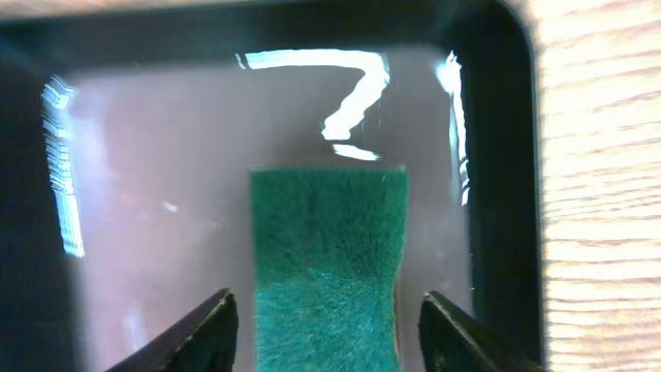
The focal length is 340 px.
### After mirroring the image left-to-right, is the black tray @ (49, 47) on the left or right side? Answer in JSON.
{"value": "right"}

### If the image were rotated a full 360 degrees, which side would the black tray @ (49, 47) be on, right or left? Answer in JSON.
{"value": "left"}

